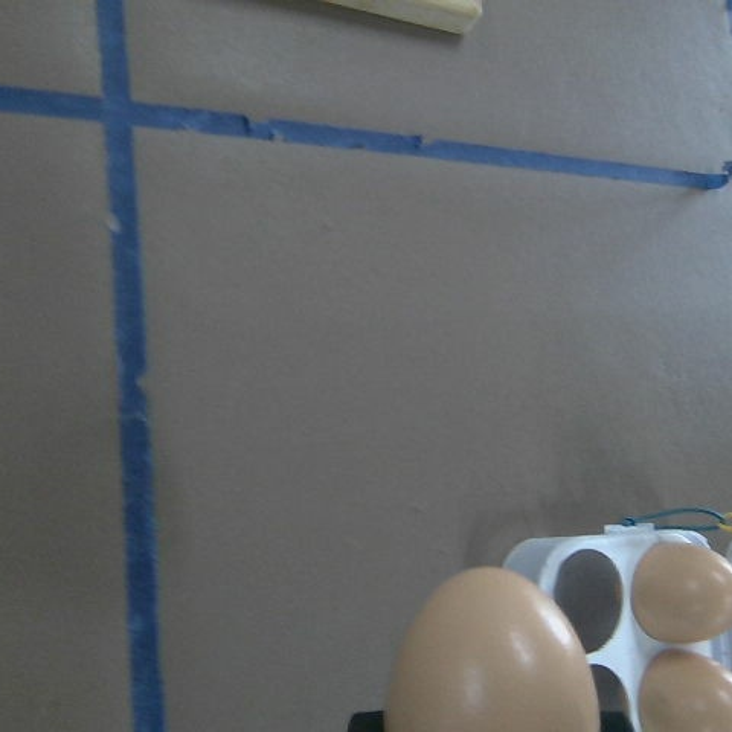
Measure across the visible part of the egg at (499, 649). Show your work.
Actual size ~ 4.1 cm
Edge pixels: (400, 649), (581, 649)
Size in the image = 581 - 400 = 181 px
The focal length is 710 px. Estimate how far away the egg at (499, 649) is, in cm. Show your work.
Depth = focal length * actual size / size in the image = 710 * 4.1 / 181 = 16.1 cm
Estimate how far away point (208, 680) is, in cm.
24.6
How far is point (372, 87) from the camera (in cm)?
32.4
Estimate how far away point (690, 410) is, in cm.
39.5
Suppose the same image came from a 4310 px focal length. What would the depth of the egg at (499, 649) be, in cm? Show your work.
Depth = focal length * actual size / size in the image = 4310 * 4.1 / 181 = 97.6 cm
